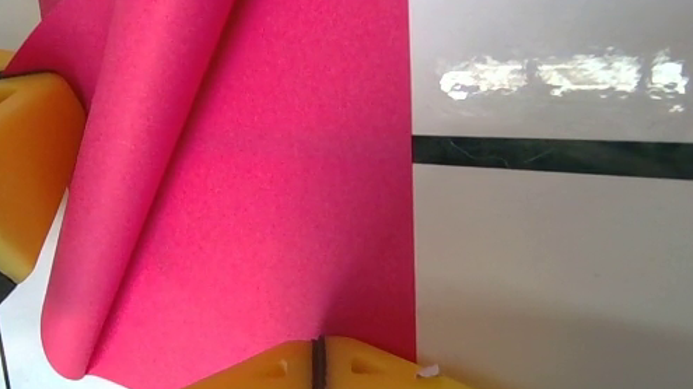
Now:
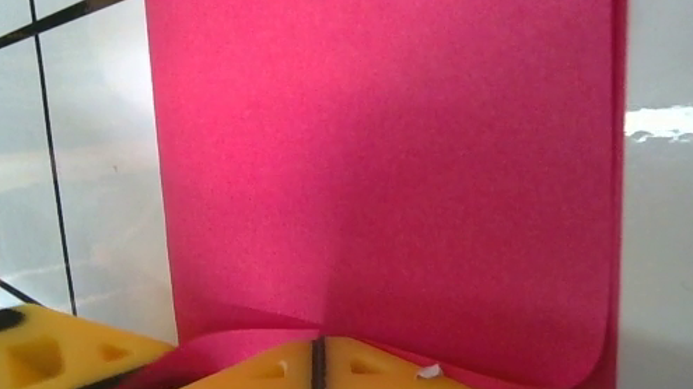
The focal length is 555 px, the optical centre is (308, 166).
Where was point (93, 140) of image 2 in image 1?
out of view
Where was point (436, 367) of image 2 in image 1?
on the gripper
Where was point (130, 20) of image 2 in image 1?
out of view
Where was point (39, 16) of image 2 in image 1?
out of view
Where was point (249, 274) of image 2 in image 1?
out of view
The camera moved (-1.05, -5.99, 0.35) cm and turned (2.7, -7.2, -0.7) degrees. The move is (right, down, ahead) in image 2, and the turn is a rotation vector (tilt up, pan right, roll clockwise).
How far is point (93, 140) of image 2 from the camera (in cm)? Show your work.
In image 1: out of view, so can't triangulate
Depth by eye ≈ 15.3 cm
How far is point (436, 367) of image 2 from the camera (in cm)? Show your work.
In image 1: it moves with the camera, so can't triangulate
Depth by eye ≈ 7.7 cm
